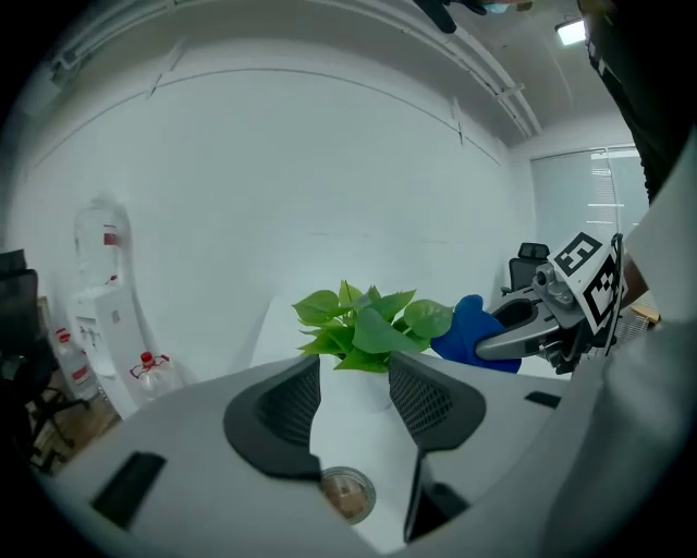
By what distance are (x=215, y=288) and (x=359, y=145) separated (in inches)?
43.17

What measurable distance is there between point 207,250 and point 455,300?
5.653ft

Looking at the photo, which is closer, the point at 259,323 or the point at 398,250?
the point at 259,323

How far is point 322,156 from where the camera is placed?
0.750m

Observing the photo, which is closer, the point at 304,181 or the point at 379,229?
the point at 304,181

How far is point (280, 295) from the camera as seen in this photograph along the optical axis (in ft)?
2.501

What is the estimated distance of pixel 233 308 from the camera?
70.4 centimetres

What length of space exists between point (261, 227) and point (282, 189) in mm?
213

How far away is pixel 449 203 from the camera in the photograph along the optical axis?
109.8 cm

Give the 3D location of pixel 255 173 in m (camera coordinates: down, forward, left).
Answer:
(-0.506, 0.652, 0.461)

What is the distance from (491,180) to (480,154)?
0.310 m

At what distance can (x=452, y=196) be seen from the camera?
1.104 m

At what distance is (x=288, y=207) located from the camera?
736 mm

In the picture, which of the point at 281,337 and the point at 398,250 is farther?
the point at 398,250

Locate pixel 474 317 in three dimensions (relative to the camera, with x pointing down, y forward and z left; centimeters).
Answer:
(5.0, 17.7, -15.7)

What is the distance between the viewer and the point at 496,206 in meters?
1.378

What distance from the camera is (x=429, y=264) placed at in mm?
1087
